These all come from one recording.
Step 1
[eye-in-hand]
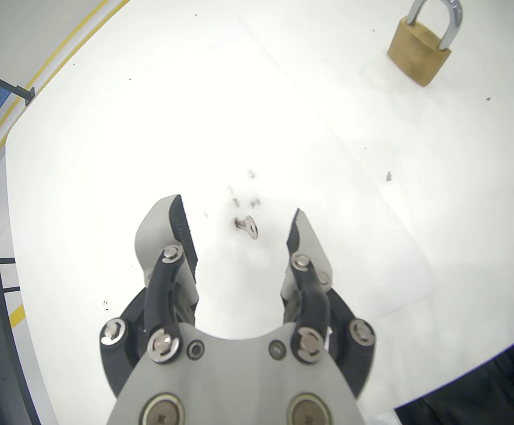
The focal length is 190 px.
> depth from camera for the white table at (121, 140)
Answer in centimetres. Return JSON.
{"estimate_cm": 23.6}
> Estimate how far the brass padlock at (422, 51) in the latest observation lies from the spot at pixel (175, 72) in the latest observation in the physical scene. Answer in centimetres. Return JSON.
{"estimate_cm": 24.1}
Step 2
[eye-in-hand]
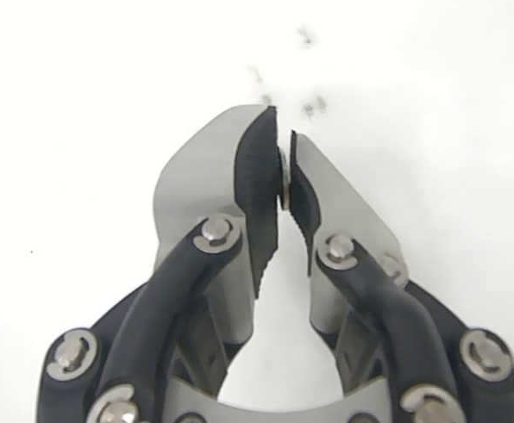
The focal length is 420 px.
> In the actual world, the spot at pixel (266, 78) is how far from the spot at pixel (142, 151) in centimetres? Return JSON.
{"estimate_cm": 6.3}
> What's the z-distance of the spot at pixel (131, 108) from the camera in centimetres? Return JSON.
{"estimate_cm": 18.0}
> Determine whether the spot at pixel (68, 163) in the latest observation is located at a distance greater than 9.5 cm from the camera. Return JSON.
{"estimate": true}
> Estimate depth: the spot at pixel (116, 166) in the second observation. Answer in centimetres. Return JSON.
{"estimate_cm": 18.5}
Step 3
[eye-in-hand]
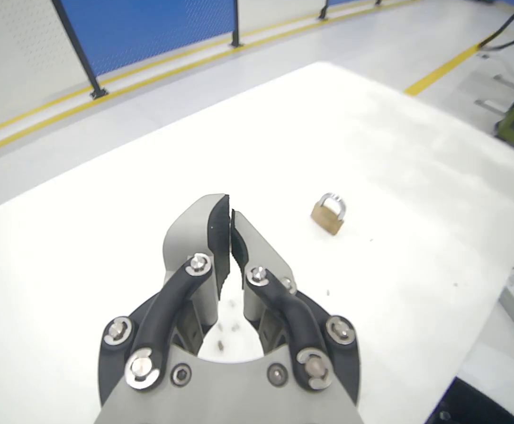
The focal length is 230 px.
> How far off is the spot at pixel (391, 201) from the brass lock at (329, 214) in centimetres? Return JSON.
{"estimate_cm": 13.0}
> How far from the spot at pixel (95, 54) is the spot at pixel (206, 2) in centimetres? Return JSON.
{"estimate_cm": 103.4}
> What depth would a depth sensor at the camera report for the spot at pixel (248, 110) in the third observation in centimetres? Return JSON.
{"estimate_cm": 51.2}
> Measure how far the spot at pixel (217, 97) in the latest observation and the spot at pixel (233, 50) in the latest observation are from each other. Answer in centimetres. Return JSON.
{"estimate_cm": 85.2}
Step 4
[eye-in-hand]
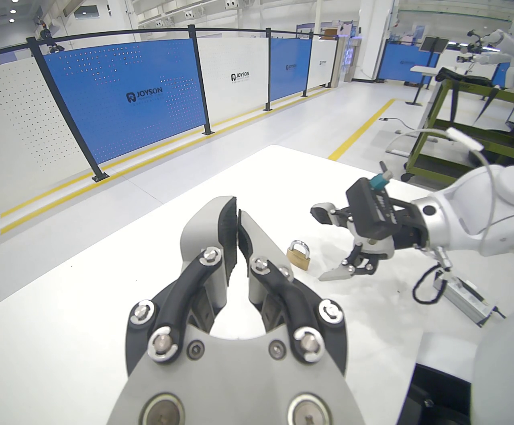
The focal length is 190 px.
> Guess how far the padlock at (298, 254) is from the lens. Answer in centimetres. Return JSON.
{"estimate_cm": 35.6}
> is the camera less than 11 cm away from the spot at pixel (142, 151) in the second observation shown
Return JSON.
{"estimate": false}
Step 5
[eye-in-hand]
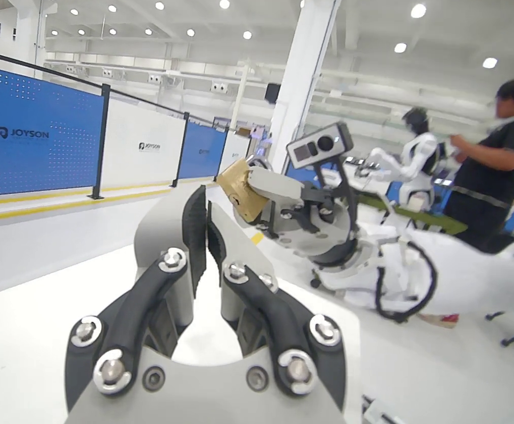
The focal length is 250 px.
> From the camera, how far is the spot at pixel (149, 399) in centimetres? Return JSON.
{"estimate_cm": 6.1}
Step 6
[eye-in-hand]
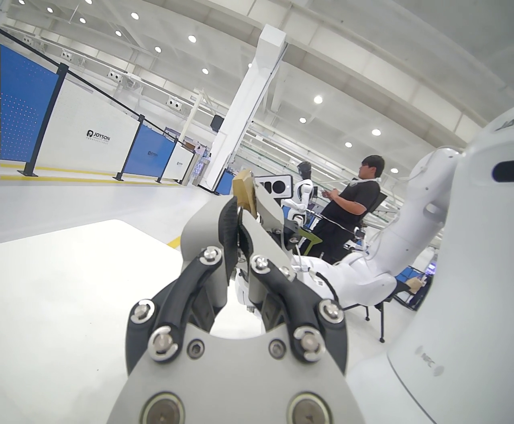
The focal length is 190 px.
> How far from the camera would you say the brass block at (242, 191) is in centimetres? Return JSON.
{"estimate_cm": 17.0}
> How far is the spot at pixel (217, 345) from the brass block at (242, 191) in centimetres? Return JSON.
{"estimate_cm": 12.2}
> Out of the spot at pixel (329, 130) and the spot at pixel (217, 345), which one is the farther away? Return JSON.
{"estimate": "spot at pixel (329, 130)"}
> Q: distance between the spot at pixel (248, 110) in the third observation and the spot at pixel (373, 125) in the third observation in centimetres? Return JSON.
{"estimate_cm": 27.1}
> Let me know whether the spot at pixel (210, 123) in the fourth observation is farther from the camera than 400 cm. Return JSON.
{"estimate": false}
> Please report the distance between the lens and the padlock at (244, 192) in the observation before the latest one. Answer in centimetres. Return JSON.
{"estimate_cm": 26.0}
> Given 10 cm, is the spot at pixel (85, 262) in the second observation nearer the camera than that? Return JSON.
{"estimate": false}
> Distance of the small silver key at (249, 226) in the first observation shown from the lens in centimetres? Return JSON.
{"estimate_cm": 17.2}
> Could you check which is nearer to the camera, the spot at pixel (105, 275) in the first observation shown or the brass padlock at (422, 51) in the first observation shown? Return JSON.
{"estimate": "brass padlock at (422, 51) in the first observation shown"}
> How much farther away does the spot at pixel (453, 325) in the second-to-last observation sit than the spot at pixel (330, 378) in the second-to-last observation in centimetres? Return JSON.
{"estimate_cm": 210.6}
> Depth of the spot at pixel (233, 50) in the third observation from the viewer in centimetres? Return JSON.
{"estimate_cm": 216.6}
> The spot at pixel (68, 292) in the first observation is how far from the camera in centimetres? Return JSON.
{"estimate_cm": 23.1}
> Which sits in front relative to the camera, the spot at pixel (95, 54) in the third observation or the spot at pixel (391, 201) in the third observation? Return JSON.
{"estimate": "spot at pixel (391, 201) in the third observation"}
